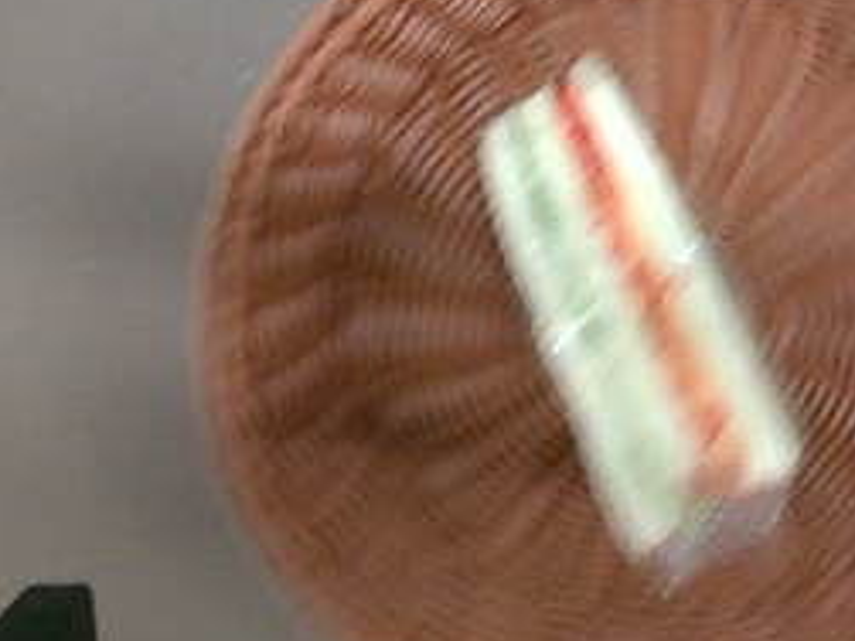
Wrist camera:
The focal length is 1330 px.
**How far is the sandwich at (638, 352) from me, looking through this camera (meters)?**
About 0.352m

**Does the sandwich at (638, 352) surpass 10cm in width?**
No

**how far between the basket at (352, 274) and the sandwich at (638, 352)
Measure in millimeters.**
About 128mm

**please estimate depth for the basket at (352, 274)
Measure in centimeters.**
About 44.0cm

